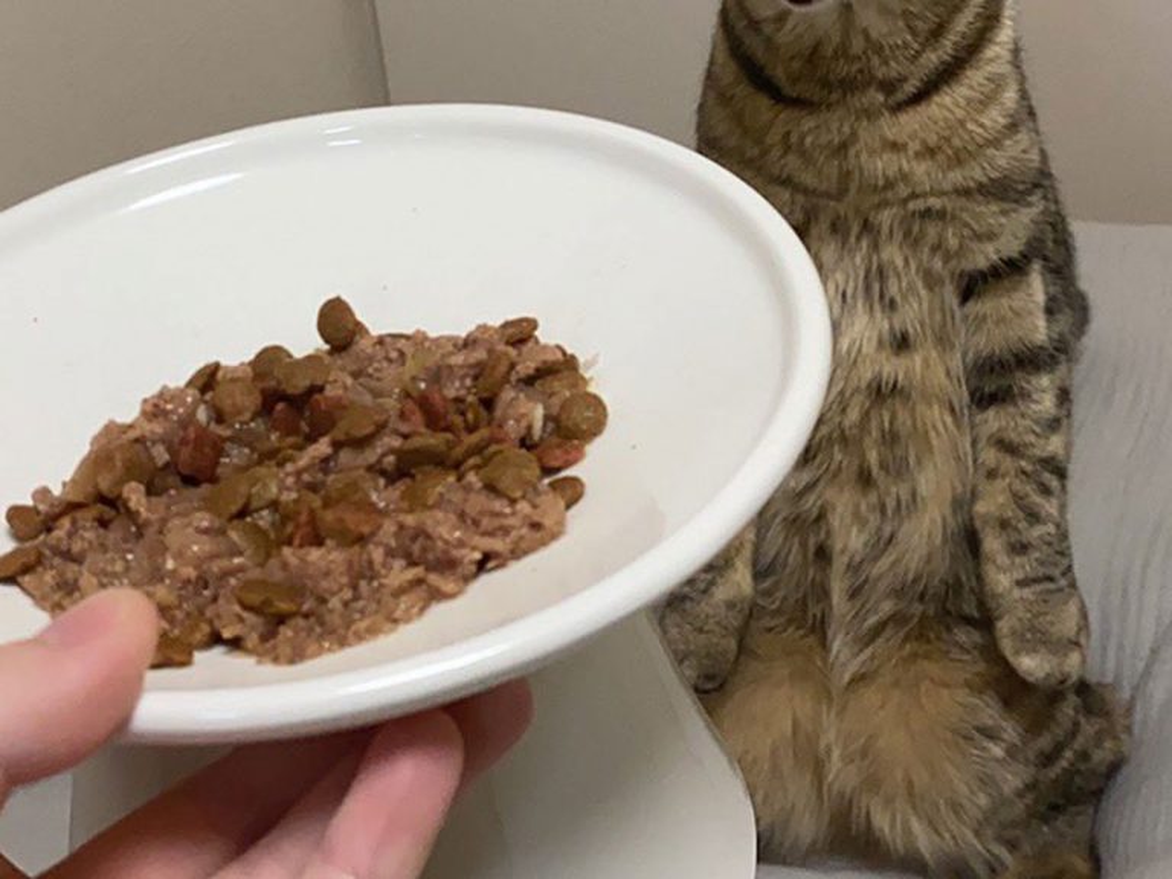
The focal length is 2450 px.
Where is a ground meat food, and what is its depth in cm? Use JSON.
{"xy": [316, 487], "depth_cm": 35.7}
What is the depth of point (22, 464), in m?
0.370
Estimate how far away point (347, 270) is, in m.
0.402
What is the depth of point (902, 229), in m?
0.475
